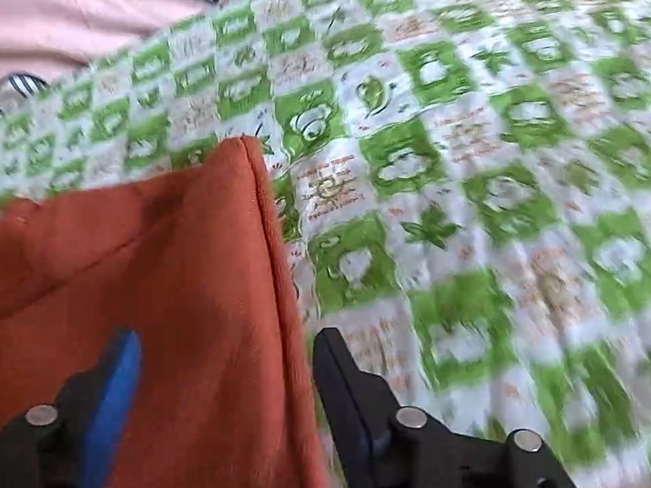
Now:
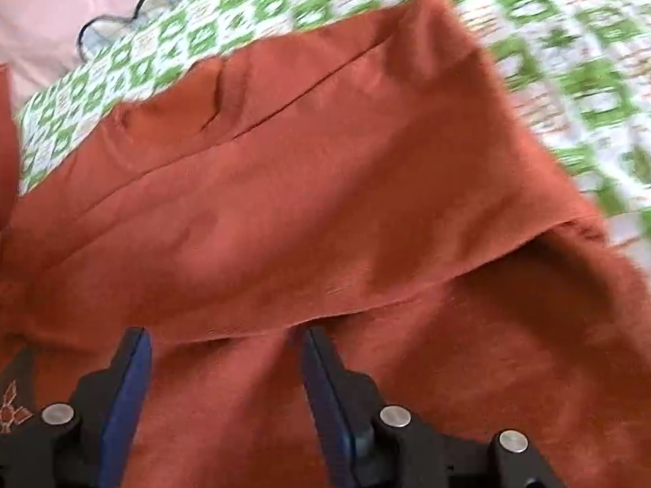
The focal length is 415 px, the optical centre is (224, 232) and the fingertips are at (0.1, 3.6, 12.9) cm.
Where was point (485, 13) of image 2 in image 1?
[341, 171]
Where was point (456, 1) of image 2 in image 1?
[310, 149]
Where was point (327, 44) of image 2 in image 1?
[132, 207]
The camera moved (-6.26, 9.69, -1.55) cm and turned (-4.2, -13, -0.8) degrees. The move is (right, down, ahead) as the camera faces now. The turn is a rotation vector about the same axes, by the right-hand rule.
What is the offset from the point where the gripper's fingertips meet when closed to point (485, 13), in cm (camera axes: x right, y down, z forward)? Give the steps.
Same point in image 1: (341, 171)
Lens distortion: too large to triangulate
Estimated depth ≈ 20.0 cm
Right of the camera ≈ 16.8 cm
Down from the camera ≈ -14.1 cm
From the fingertips = (right, down, depth) − fingertips = (16.8, -14.1, 20.0) − (0.1, 3.6, 12.9) = (16.7, -17.7, 7.1) cm
Between the fingers? no
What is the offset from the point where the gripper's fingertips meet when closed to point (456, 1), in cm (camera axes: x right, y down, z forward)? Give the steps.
Same point in image 1: (310, 149)
Lens distortion: too large to triangulate
Estimated depth ≈ 21.7 cm
Right of the camera ≈ 15.8 cm
Down from the camera ≈ -15.7 cm
From the fingertips = (right, down, depth) − fingertips = (15.8, -15.7, 21.7) − (0.1, 3.6, 12.9) = (15.7, -19.3, 8.8) cm
Between the fingers? no
